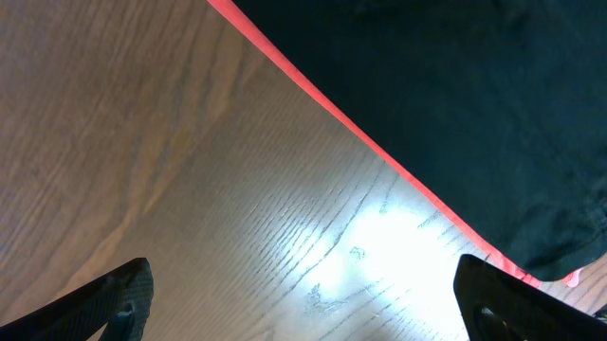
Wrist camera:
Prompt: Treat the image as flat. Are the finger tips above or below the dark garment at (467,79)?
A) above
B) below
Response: B

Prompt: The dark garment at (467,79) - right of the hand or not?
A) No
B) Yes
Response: B

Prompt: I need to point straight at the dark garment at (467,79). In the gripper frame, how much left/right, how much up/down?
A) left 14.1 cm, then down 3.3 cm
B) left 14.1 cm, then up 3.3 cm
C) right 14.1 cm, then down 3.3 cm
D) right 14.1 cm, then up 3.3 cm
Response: D

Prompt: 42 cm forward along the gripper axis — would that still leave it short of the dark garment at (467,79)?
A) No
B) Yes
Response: A

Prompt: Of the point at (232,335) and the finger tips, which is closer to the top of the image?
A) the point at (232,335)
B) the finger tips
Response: B

